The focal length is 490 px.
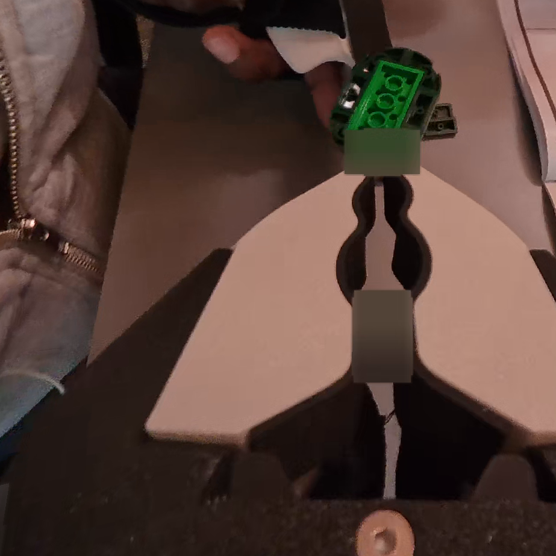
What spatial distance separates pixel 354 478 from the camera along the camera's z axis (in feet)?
0.592

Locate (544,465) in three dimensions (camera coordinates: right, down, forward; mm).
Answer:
(33, 23, 58)

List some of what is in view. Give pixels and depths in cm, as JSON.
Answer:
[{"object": "grey table", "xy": [211, 193], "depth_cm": 22.1}, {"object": "green leaf assembly", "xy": [389, 96], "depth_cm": 15.1}]

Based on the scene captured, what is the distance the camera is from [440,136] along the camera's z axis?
0.696 ft

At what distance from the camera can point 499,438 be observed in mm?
62

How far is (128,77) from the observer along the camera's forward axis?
1.339 feet

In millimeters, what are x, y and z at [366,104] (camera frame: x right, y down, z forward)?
(30, -59, 155)

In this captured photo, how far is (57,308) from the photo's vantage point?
23.7cm

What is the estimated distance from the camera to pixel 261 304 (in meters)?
0.087

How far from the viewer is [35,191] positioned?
0.218m

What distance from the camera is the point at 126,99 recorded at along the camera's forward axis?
1.276ft
